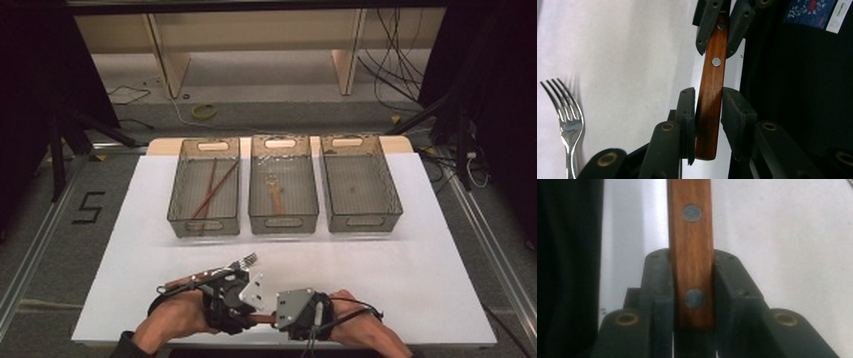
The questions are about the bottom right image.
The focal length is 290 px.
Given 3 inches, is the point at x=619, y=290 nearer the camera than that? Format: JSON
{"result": false}
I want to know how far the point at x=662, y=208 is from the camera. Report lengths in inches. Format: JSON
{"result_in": 5.8}
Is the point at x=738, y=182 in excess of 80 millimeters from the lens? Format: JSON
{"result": true}
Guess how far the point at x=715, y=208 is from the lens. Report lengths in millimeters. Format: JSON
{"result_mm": 158}
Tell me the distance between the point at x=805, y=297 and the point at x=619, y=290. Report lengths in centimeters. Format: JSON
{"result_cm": 9.6}
